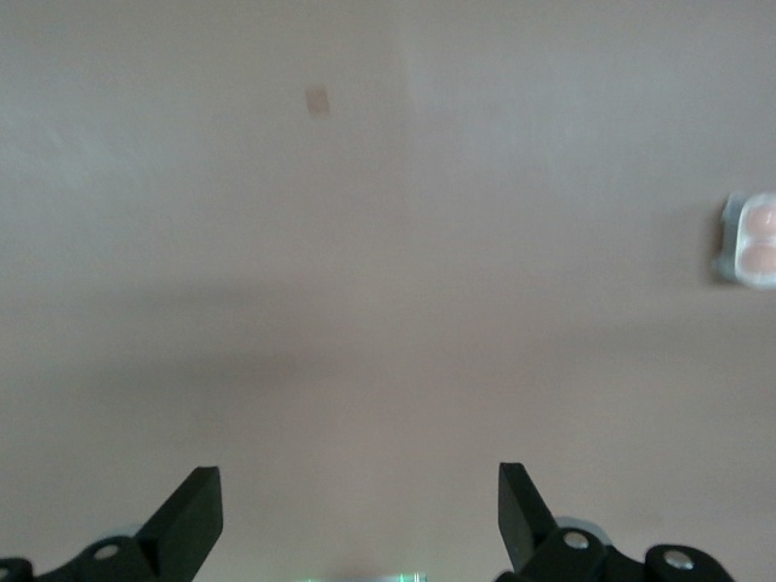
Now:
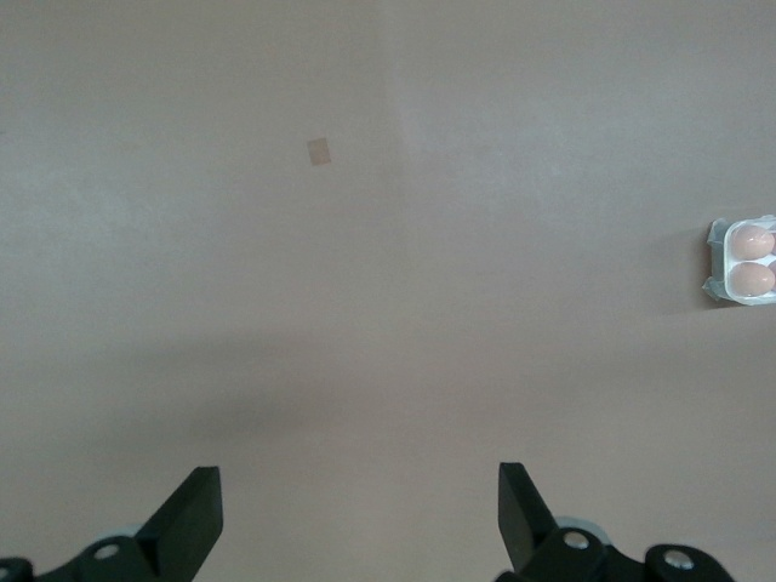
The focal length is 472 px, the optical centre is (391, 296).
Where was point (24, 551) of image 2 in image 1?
[8, 498]
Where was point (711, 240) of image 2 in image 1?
[725, 216]
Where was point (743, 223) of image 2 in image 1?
[762, 202]
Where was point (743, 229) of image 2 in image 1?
[762, 209]
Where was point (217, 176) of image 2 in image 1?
[207, 121]
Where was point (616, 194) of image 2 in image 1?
[631, 163]
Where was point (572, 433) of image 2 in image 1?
[565, 407]
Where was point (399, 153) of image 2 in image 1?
[403, 106]
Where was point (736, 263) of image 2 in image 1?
[750, 244]
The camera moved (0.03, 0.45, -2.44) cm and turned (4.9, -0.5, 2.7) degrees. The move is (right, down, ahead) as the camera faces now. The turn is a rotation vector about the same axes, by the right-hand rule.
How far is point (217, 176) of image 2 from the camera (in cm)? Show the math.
In image 1: (207, 121)
Lens distortion: small
Corrected for the turn = (207, 121) rotated by (-4.9, 0.5, -2.7) degrees = (210, 174)
Shift in x = 210 − 217 = -7 px, too small to triangulate
Estimated depth ≈ 56.0 cm
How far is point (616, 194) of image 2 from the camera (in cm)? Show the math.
In image 1: (631, 163)
Lens distortion: small
Corrected for the turn = (631, 163) rotated by (-4.9, 0.5, -2.7) degrees = (626, 194)
Shift in x = 626 − 616 = 10 px
Pixels from centre = 626 − 391 = 235 px
Depth = (focal length × move right − pixels from centre × move ahead) / shift = (472 × 0.03 − 235 × (-2.44)) / 10 = (14.16 − (-573.4)) / 10 = 587.56 / 10 = 58.8 cm
